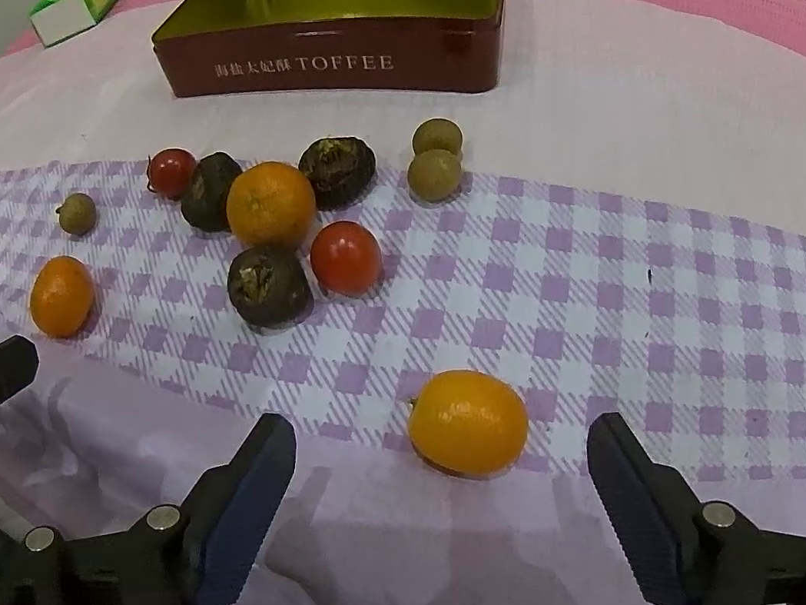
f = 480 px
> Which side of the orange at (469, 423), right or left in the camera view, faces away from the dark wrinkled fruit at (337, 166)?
Right
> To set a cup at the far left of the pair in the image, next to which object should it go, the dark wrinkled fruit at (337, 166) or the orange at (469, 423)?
The dark wrinkled fruit
